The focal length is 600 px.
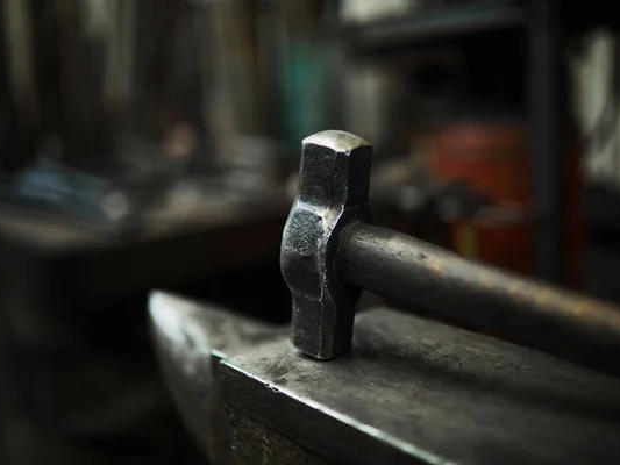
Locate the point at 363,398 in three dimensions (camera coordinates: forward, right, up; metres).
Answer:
(0.38, 0.03, -0.11)

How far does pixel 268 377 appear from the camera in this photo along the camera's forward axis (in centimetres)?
41

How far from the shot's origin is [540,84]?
130 cm

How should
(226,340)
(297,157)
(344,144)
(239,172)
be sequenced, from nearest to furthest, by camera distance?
(344,144) → (226,340) → (239,172) → (297,157)

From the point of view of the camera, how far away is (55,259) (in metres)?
1.14

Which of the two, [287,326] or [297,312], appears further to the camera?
[287,326]

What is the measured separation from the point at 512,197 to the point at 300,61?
2.37m

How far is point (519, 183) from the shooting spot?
1500 millimetres

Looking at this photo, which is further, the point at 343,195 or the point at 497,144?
the point at 497,144

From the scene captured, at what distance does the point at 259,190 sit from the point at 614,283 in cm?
136

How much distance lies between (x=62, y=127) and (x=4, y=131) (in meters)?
0.18

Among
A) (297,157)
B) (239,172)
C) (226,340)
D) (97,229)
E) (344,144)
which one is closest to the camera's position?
(344,144)

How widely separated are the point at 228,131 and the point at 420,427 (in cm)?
293

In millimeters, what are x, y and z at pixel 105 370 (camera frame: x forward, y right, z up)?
(1431, -491, -331)

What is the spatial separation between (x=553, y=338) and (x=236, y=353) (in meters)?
0.25

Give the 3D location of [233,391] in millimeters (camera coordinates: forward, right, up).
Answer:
(439, -57, -117)

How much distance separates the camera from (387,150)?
2321 millimetres

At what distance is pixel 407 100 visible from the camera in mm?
2695

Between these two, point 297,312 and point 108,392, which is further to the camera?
point 108,392

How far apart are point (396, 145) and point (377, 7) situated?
1.65m

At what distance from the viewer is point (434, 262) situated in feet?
1.25

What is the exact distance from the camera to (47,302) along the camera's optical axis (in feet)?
3.81

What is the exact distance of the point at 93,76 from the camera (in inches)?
78.0
